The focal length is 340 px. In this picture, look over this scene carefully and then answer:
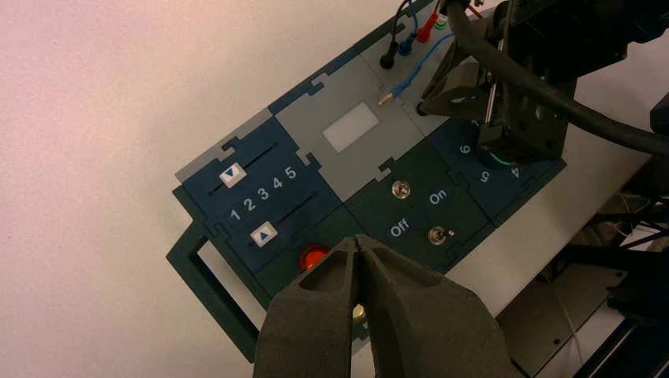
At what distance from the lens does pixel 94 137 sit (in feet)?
1.212

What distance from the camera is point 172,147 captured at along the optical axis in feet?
1.239

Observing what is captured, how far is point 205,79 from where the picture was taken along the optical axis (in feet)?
1.276

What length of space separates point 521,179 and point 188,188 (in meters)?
0.311

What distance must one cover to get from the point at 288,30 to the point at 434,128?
0.707 ft

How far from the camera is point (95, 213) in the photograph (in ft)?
1.191

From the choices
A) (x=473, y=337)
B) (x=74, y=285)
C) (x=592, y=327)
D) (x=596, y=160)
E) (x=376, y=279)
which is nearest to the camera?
(x=473, y=337)

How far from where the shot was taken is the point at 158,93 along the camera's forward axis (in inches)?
15.02

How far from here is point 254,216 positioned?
0.300 m

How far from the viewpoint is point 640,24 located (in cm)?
16.6

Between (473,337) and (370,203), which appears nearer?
(473,337)

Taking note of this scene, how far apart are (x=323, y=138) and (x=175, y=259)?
0.166 metres

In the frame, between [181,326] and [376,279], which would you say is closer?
[376,279]

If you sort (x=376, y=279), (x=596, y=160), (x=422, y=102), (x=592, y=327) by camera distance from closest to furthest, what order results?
1. (x=376, y=279)
2. (x=422, y=102)
3. (x=596, y=160)
4. (x=592, y=327)

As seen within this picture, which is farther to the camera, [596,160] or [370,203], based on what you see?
[596,160]

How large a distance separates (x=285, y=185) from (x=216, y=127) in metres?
0.136

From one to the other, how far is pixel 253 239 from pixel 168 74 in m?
0.231

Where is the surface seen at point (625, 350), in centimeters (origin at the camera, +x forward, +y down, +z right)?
(39.4, 18.7, 34.0)

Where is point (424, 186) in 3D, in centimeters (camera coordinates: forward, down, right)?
(32.0, -0.3, 8.5)

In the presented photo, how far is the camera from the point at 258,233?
28.5cm

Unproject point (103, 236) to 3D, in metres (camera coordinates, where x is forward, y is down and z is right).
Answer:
(0.362, 0.050, -0.244)

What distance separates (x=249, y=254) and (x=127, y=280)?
0.164 m

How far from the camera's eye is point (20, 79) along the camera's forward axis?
1.201 feet
